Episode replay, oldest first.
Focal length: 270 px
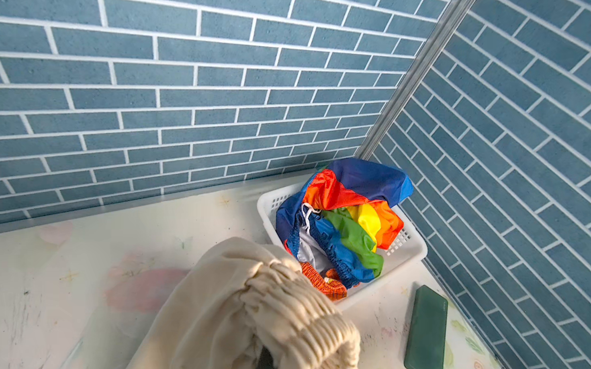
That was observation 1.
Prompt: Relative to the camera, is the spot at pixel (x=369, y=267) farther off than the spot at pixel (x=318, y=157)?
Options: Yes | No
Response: No

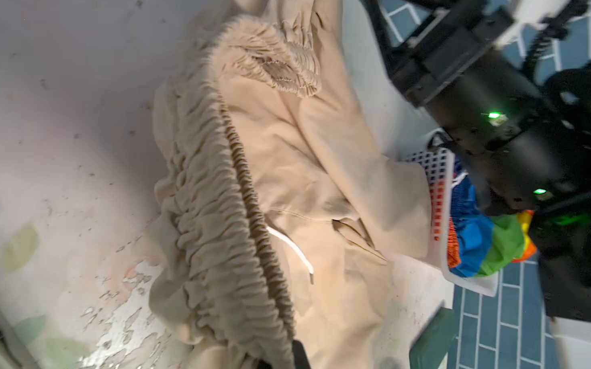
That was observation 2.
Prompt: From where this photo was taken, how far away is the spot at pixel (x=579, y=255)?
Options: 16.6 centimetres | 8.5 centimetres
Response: 16.6 centimetres

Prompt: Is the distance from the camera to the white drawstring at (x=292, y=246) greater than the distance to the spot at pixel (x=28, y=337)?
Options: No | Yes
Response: Yes

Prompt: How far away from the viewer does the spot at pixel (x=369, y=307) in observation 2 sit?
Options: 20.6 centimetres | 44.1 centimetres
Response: 44.1 centimetres

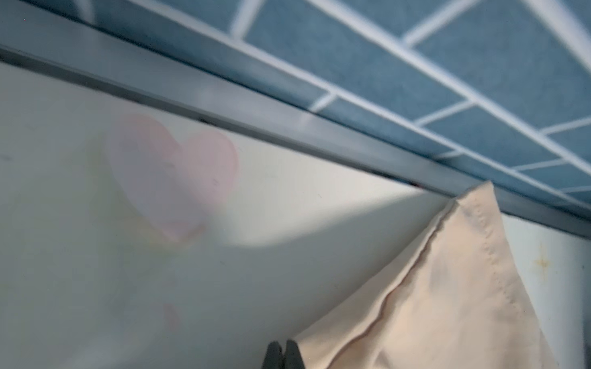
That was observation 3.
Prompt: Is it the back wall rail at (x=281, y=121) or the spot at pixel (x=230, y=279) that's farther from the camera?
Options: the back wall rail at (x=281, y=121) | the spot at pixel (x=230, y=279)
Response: the back wall rail at (x=281, y=121)

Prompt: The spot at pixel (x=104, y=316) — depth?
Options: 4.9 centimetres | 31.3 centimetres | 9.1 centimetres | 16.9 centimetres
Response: 9.1 centimetres

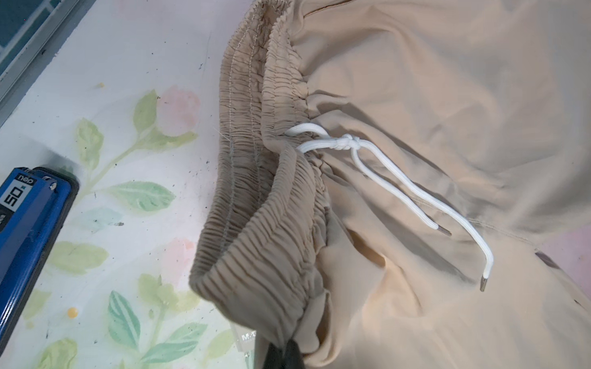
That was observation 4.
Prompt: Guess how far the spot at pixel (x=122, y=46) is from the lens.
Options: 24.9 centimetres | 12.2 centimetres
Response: 24.9 centimetres

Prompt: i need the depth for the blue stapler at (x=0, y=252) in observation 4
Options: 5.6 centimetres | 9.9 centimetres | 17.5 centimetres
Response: 17.5 centimetres

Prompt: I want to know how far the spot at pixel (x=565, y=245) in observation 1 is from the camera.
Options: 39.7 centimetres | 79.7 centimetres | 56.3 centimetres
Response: 56.3 centimetres

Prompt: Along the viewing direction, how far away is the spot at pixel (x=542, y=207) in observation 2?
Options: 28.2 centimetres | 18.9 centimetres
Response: 18.9 centimetres

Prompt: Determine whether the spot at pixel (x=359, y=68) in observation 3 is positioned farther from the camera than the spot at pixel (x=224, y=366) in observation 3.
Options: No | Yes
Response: Yes

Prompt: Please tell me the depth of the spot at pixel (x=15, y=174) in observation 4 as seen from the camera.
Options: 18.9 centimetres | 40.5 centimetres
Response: 18.9 centimetres

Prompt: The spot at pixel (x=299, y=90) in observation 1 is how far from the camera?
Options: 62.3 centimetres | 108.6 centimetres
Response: 62.3 centimetres

